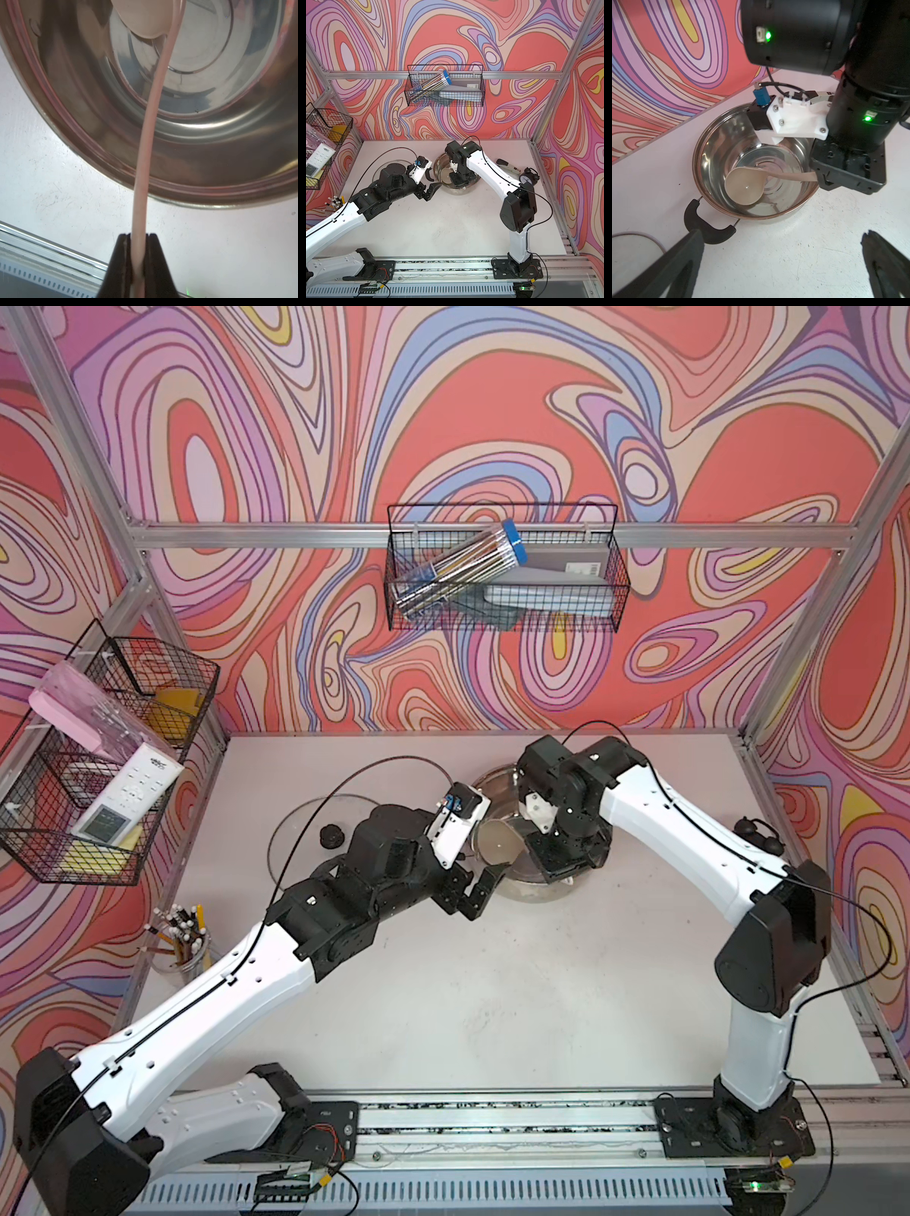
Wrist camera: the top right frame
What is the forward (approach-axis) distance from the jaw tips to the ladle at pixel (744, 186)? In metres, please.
~0.210 metres

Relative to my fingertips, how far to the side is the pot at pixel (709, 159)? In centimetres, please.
15.5 centimetres left

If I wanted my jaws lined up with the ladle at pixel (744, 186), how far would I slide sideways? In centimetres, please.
8.0 centimetres left

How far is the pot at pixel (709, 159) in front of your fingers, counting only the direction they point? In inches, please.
~9.3 inches

